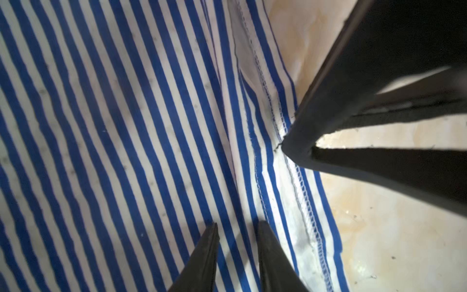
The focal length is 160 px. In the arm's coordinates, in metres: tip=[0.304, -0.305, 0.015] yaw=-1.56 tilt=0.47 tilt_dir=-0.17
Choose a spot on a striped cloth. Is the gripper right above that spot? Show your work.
Striped cloth: at (148, 100)
Spot straight below the gripper: (234, 230)
Error right in the image ≈ -0.048 m
Error up in the image ≈ 0.072 m
Image right, in the arm's axes = (cos(yaw), sin(yaw)) = (cos(-1.56), sin(-1.56)) = (0.011, -1.000)
Image up, in the arm's axes = (-sin(yaw), cos(yaw)) = (1.000, 0.011)
Move = error right × image right + error up × image up = -0.048 × (0.011, -1.000) + 0.072 × (1.000, 0.011) = (0.071, 0.049) m
New position = tip + move = (0.304, -0.305) + (0.071, 0.049) = (0.375, -0.256) m
Distance to move = √(0.071² + 0.049²) = 0.086 m
Lined up (within 0.02 m)? 0.086 ≥ 0.02, so no
